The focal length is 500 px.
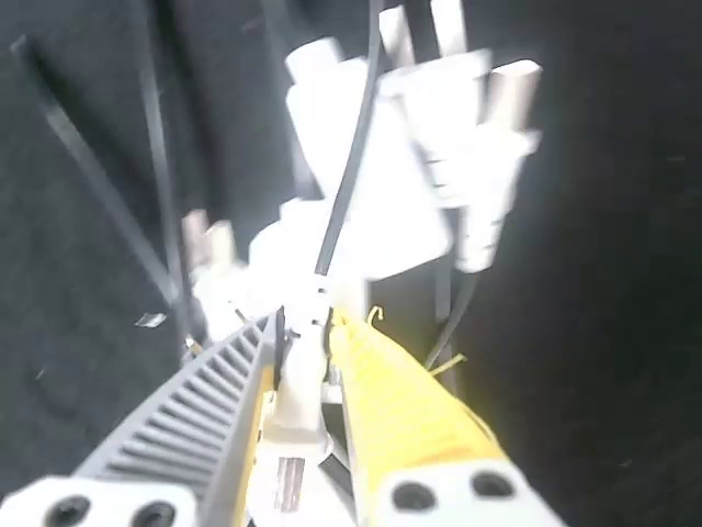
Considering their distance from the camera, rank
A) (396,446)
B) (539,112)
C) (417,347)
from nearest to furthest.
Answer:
1. (396,446)
2. (539,112)
3. (417,347)

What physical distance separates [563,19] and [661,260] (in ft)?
0.21

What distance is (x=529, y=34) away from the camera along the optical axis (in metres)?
0.11

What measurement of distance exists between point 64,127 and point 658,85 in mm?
147

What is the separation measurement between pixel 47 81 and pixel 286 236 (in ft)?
0.23

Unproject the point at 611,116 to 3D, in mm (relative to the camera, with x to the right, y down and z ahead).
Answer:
(65, -33, 119)

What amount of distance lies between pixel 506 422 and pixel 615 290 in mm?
48

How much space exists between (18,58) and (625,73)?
0.486 feet

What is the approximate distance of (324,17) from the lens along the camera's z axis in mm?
118

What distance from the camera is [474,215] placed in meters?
0.13

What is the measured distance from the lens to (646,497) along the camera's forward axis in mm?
150

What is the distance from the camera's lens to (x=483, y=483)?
0.08 metres

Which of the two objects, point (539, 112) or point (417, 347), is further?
point (417, 347)

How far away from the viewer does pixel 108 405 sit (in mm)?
151

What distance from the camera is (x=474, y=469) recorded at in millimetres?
77

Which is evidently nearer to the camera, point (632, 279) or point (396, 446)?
point (396, 446)

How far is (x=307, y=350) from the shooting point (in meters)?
0.12

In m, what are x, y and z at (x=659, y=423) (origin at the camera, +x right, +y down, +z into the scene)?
(0.091, 0.047, 0.142)

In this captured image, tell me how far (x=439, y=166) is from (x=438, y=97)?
0.02 meters

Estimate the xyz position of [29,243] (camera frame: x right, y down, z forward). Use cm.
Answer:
(-8.6, -0.4, 13.9)

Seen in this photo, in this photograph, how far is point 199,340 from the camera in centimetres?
14.5

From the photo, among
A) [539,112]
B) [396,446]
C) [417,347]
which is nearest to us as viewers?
[396,446]
